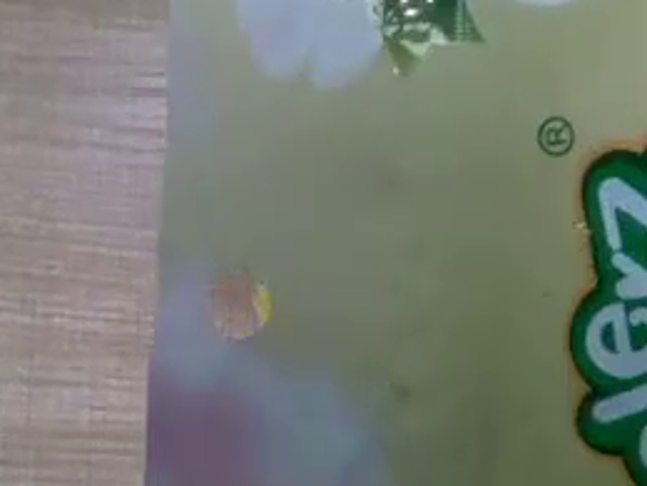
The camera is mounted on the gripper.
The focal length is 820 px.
What's farther from the viewpoint: the spot at pixel (93, 467) or the spot at pixel (600, 160)? Answer: spot at pixel (93, 467)
Give an estimate of the distance between the spot at pixel (576, 180) and the spot at pixel (93, 477). (in cm) Answer: 17.9
Find the depth of the spot at pixel (518, 175). (in cm) Answer: 8.8
What is the distance between the camera and the spot at pixel (118, 95)? (in cm) Answer: 23.8
